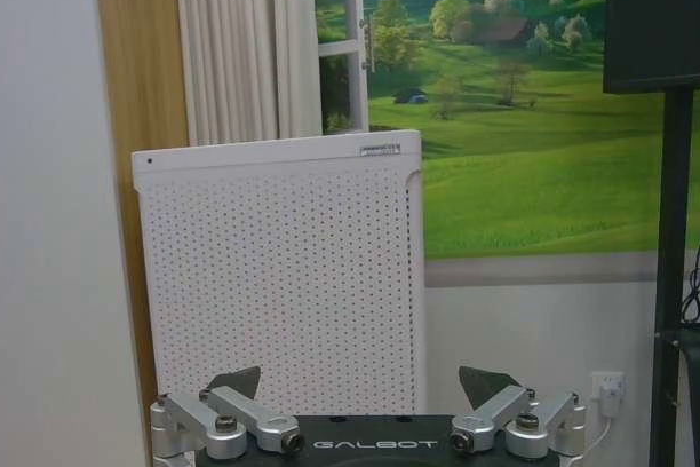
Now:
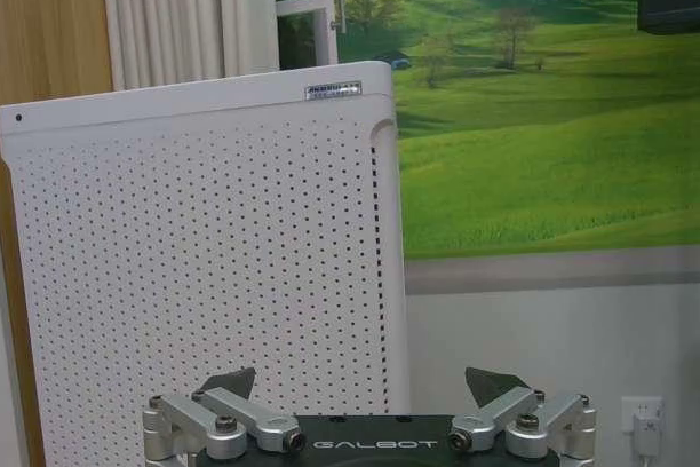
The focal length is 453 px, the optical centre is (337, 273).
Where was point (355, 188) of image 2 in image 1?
[394, 218]
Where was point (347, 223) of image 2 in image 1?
[387, 242]
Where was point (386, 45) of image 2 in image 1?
[407, 83]
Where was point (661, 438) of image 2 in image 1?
[621, 405]
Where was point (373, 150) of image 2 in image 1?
[407, 191]
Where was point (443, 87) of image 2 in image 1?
[453, 119]
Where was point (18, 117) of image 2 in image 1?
[149, 160]
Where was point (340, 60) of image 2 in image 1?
[369, 97]
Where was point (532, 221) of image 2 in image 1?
[523, 229]
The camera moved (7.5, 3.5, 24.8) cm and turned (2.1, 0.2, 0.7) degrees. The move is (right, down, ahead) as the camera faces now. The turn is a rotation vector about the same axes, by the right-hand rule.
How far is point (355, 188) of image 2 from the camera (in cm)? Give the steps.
In image 1: (394, 218)
Lens distortion: small
With the camera's turn undone = (394, 218) rotated by (-2.1, -0.2, -0.7) degrees = (392, 234)
Parallax in y = 234 − 188 = 46 px
Pixels from centre = 234 − 273 = -39 px
Depth = (focal length × move down − pixels from centre × move ahead) ÷ parallax = (453 × 3.5 − (-39) × 24.8) ÷ 46 = (1585.5 − (-967.2)) ÷ 46 = 2552.7 ÷ 46 = 55.5 cm
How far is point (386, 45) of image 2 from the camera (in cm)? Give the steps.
In image 1: (407, 83)
Lens distortion: small
With the camera's turn undone = (407, 83) rotated by (-2.1, -0.2, -0.7) degrees = (402, 102)
Parallax in y = 102 − 45 = 57 px
Pixels from centre = 102 − 273 = -171 px
Depth = (focal length × move down − pixels from centre × move ahead) ÷ parallax = (453 × 3.5 − (-171) × 24.8) ÷ 57 = (1585.5 − (-4240.8)) ÷ 57 = 5826.3 ÷ 57 = 102.2 cm
